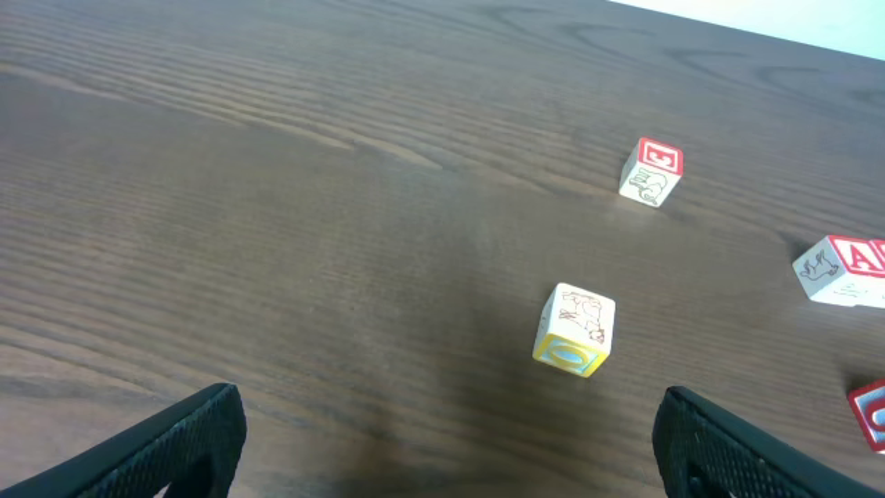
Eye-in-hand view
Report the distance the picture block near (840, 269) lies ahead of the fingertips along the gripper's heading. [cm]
16 cm ahead.
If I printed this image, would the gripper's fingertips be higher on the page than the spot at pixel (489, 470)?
Yes.
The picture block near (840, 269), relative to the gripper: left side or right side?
Easy: right.
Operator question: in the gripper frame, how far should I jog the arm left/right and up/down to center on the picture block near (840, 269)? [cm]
The gripper should go 23 cm right and 5 cm down.
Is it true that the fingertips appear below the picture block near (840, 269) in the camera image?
Yes.
